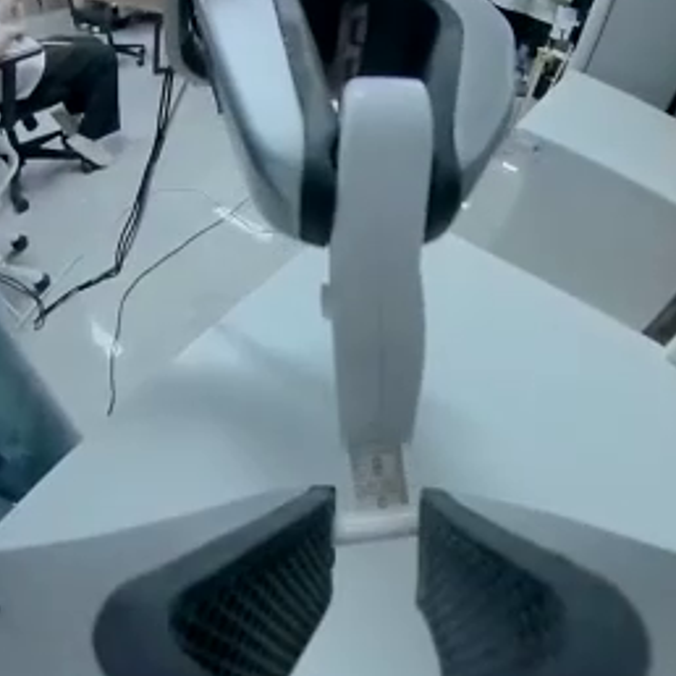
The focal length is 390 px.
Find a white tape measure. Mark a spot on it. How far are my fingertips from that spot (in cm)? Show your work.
Where the fingertips would meet: at (352, 483), depth ≈ 10.7 cm
White tape measure: at (375, 216), depth ≈ 7.4 cm
Ahead = object depth − fingertip depth = 7.4 − 10.7 = -3.3 cm
Right of the fingertips ≈ 0.7 cm
Down from the fingertips ≈ -6.9 cm
Distance = √(ahead² + right² + down²) = √((-3.3)² + 0.7² + (-6.9)²) = 7.7 cm
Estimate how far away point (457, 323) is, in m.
0.331
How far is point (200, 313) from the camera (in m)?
1.218
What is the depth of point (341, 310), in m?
0.080
